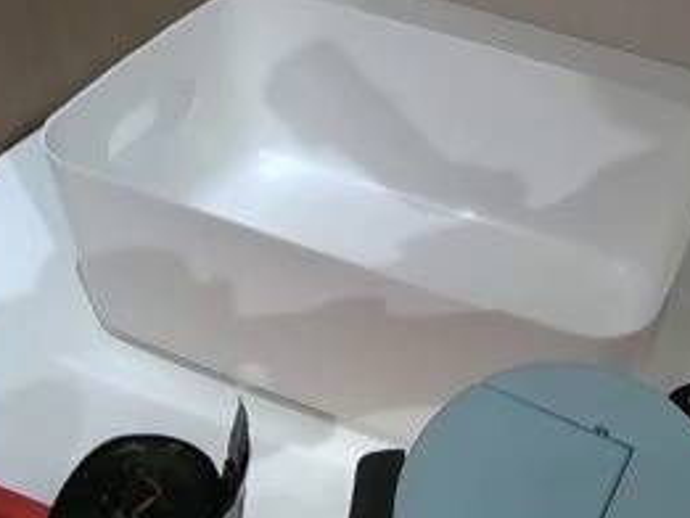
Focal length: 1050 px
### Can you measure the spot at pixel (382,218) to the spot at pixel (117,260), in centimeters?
17.9 cm

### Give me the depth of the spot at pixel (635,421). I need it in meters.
0.170 m

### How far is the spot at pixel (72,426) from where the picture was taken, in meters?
0.535 m

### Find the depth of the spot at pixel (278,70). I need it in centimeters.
64.2 cm

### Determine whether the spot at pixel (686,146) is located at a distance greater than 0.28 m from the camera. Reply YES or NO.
YES

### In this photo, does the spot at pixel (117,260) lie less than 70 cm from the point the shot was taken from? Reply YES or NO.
YES

